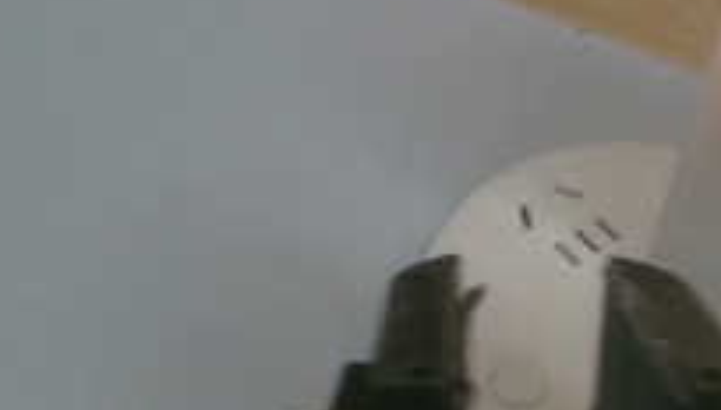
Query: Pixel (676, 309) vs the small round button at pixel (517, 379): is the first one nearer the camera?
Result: Yes
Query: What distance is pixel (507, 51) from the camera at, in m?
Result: 0.274 m
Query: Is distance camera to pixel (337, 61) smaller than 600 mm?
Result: Yes
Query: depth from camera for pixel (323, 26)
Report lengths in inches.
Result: 11.3 in
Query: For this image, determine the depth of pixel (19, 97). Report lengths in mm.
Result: 268 mm
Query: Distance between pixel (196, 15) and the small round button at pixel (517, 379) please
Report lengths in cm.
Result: 19.8 cm
